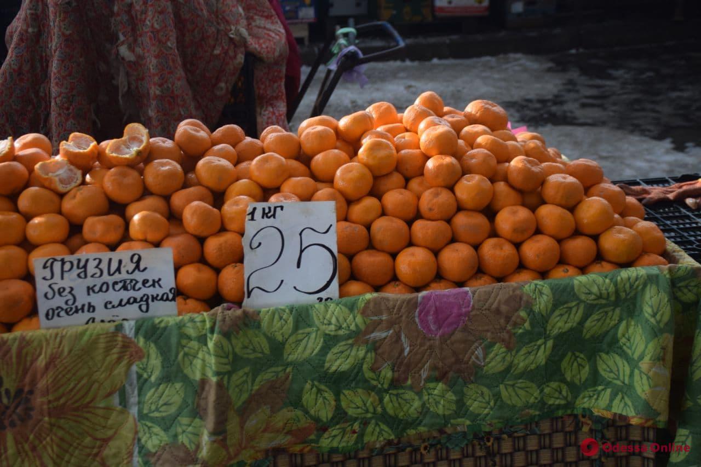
<question>Tell me how far into the scene the handwritten price sign at [104, 287] sits, measured from the camera.</question>
<answer>1.3m</answer>
<question>At what distance from the camera does the white price sign with 25 at [289, 253] appear?</question>
<answer>1.3m</answer>
<question>what is distance of the mandarin at [430, 234] to the camera</question>
<answer>1.4m</answer>
<question>does the spot at [239, 338] exceed 0.5m in distance from the camera</question>
<answer>yes</answer>
<question>What distance is the spot at [225, 267] from the camera at?</question>
<answer>1.3m</answer>
<question>More than 2m between the camera and the spot at [345, 362]?</question>
<answer>no</answer>
